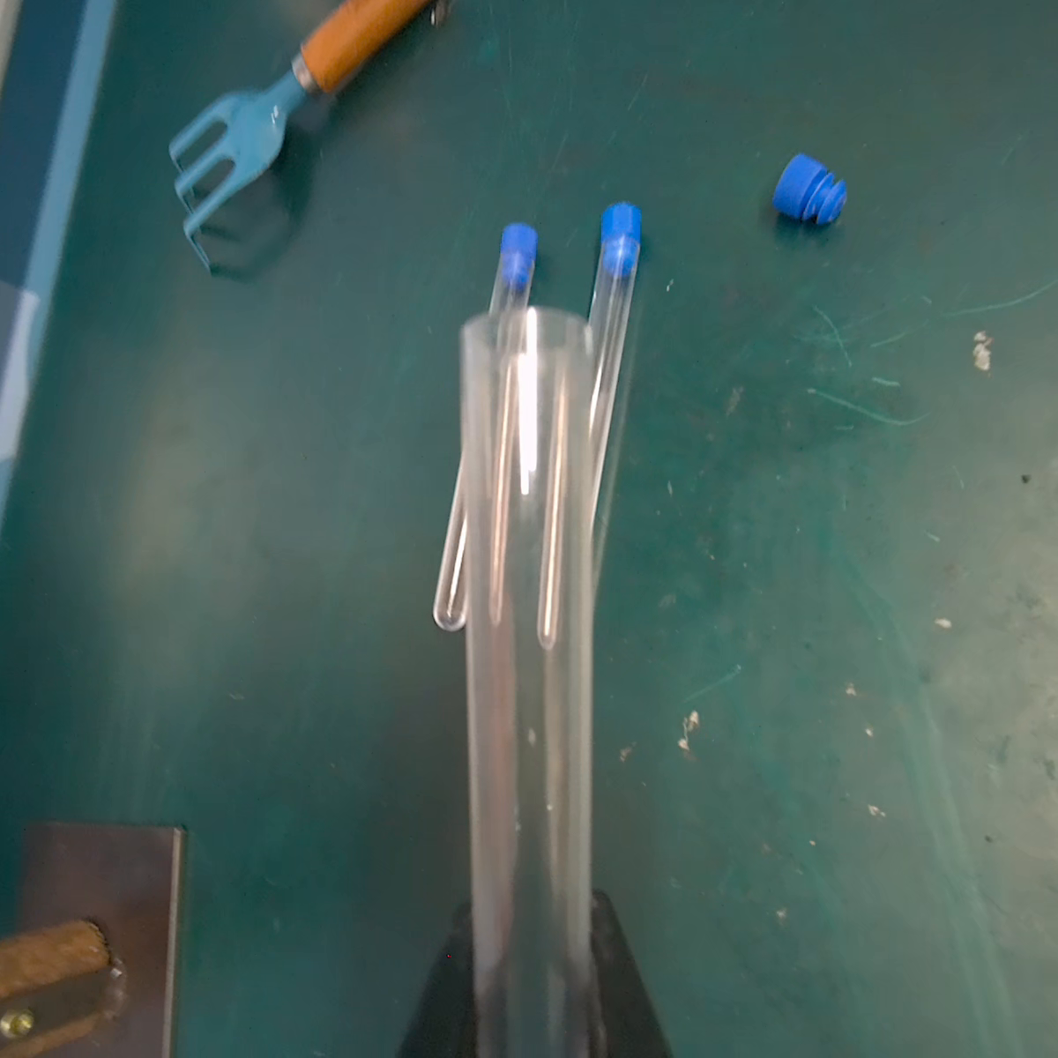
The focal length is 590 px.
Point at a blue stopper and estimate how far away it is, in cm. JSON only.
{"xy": [809, 196], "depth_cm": 19.9}
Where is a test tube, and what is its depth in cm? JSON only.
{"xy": [450, 600], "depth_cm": 24.4}
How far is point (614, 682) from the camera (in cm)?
21.1
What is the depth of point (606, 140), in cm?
24.6
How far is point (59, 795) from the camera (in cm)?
34.0
